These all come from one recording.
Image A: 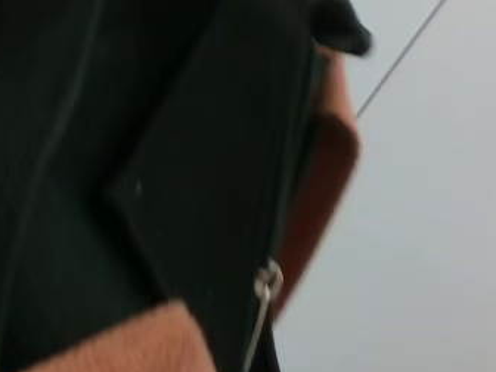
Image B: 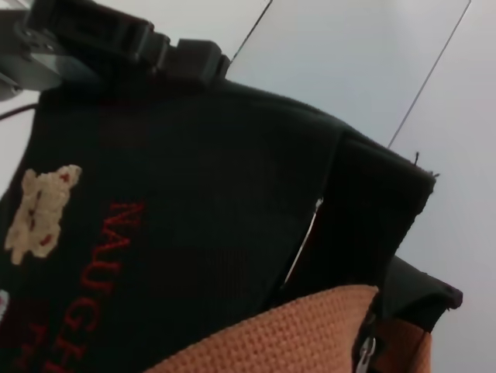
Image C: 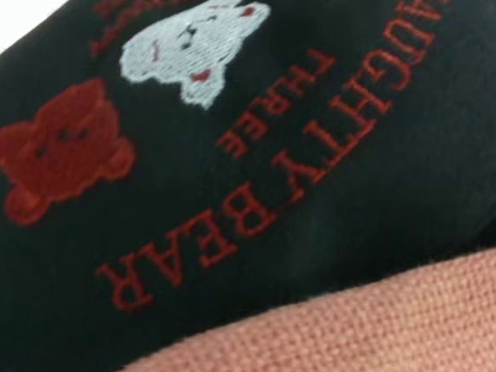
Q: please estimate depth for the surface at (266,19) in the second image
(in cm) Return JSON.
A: {"value_cm": 87.5}
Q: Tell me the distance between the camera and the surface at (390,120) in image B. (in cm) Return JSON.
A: {"value_cm": 67.1}
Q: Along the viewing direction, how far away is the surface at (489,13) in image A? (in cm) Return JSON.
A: {"value_cm": 61.9}
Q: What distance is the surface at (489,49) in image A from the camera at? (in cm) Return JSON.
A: {"value_cm": 61.1}
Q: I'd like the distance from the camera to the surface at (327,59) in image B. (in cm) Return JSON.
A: {"value_cm": 77.2}
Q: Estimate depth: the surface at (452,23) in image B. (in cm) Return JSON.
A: {"value_cm": 69.1}
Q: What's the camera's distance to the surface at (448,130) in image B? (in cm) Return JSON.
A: {"value_cm": 63.0}
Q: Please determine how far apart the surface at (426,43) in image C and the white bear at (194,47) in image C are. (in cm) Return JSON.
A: {"value_cm": 5.9}
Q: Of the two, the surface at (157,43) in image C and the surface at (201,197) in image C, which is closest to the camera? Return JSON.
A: {"value": "surface at (201,197) in image C"}
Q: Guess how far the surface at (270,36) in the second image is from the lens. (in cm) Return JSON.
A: {"value_cm": 85.6}
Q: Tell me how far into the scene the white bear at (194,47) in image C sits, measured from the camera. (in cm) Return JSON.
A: {"value_cm": 14.2}
